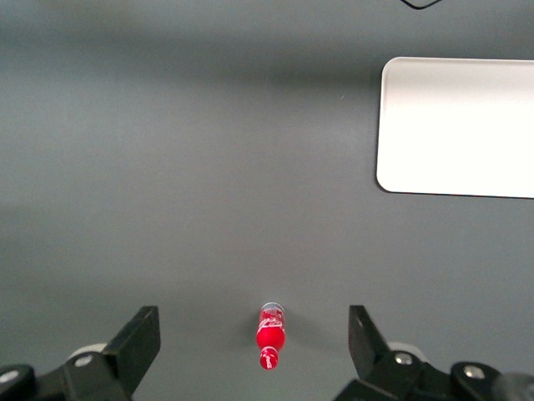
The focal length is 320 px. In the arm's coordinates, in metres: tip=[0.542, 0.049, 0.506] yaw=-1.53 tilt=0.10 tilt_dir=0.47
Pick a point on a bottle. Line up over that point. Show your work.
Bottle: at (271, 335)
Spot straight below the gripper: (277, 217)
Gap right in the picture ~ -0.012 m
Gap up in the picture ~ -0.197 m
Picture right, in the arm's axes = (cos(yaw), sin(yaw)) = (cos(-1.53), sin(-1.53)) = (0.041, -0.999)
Picture up, in the arm's axes = (-sin(yaw), cos(yaw)) = (0.999, 0.041)
Move = gap right * picture right + gap up * picture up = -0.012 * (0.041, -0.999) + (-0.197) * (0.999, 0.041) = (-0.197, 0.004) m
Goal = tip + move = (0.542, 0.049) + (-0.197, 0.004) = (0.345, 0.053) m
Distance to move = sqrt((-0.197)**2 + 0.004**2) = 0.197 m
Lined up already (within 0.02 m)? 0.197 >= 0.02, so no
